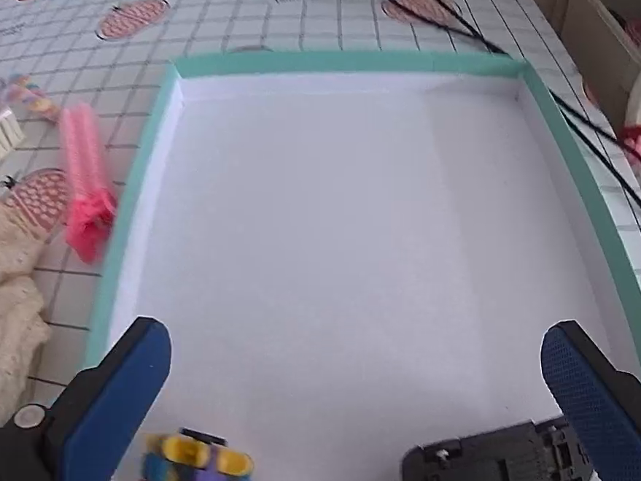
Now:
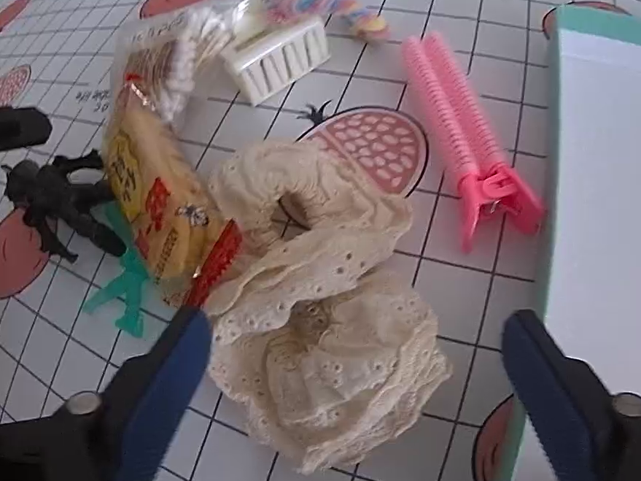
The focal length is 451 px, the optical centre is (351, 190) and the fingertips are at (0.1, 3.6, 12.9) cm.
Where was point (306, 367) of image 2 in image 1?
out of view
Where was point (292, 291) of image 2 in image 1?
out of view
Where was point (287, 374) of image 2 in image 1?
out of view
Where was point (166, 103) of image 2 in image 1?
out of view
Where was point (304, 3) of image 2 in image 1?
[7, 97]
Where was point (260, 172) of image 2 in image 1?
out of view
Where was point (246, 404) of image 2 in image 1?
out of view
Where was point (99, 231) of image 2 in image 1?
out of view
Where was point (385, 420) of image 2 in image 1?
[10, 374]
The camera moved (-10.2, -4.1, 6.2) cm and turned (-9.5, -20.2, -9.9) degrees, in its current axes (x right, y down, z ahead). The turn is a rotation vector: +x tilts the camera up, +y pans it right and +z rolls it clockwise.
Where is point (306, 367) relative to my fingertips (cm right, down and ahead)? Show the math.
Same point in image 1: out of view, so can't triangulate
Depth by eye ≈ 13.0 cm
Right of the camera ≈ -1.4 cm
Down from the camera ≈ 5.4 cm
From the fingertips = (right, down, depth) - fingertips = (-1.4, 5.4, 13.0) - (0.1, 3.6, 12.9) = (-1.5, 1.8, 0.1) cm
Is that point where the fingertips would close? maybe
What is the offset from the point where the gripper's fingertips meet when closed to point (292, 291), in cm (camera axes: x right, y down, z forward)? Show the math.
Same point in image 1: out of view, so can't triangulate
Depth by eye ≈ 13.1 cm
Right of the camera = (x - centre x) * depth / focal length = (292 - 351) * 13.1 / 451 = -1.7 cm
Down from the camera = (y - centre y) * depth / focal length = (291 - 190) * 13.1 / 451 = 2.9 cm
From the fingertips = (right, down, depth) - fingertips = (-1.7, 2.9, 13.1) - (0.1, 3.6, 12.9) = (-1.8, -0.7, 0.2) cm
Is that point where the fingertips would close? yes
